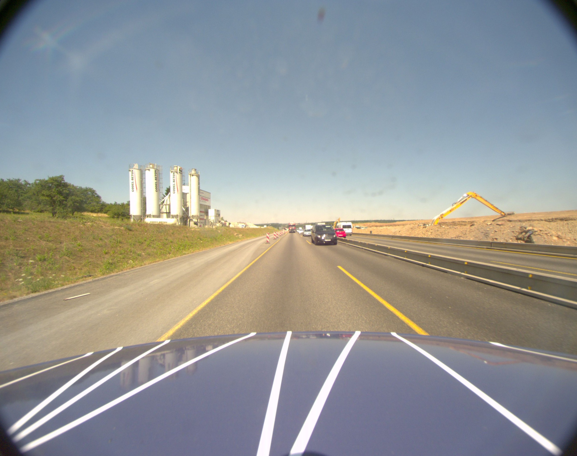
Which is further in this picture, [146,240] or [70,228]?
[146,240]

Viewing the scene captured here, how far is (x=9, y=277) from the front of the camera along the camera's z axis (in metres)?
7.48

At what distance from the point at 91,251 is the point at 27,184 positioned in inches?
4265

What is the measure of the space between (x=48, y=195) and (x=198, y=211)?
3775cm

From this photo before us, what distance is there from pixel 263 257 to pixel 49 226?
1235 cm

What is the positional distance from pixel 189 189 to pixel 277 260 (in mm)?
56692

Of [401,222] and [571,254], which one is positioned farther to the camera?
[401,222]

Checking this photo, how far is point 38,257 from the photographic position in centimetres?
895

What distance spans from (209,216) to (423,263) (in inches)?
3138

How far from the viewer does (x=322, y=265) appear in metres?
9.01

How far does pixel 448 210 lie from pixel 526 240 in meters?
30.1

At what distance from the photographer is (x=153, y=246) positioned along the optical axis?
16005mm

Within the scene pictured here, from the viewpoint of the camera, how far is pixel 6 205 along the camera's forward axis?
54.0 metres

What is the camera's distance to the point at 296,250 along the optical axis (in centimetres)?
1536

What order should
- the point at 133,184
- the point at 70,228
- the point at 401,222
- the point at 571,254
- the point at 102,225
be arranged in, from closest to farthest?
the point at 571,254
the point at 70,228
the point at 102,225
the point at 133,184
the point at 401,222

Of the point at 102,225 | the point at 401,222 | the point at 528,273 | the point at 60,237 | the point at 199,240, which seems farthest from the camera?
the point at 401,222

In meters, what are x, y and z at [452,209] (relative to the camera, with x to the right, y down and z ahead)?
(31.68, -3.97, 39.45)

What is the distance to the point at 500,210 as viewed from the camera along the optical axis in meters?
39.8

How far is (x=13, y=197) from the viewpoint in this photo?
54.9 meters

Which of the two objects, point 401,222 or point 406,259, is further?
point 401,222

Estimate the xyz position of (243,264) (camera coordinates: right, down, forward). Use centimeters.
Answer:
(-229, 167, 1000)

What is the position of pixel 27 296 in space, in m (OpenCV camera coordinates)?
(-7.82, 1.96, 6.04)

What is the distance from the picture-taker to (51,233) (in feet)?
36.3
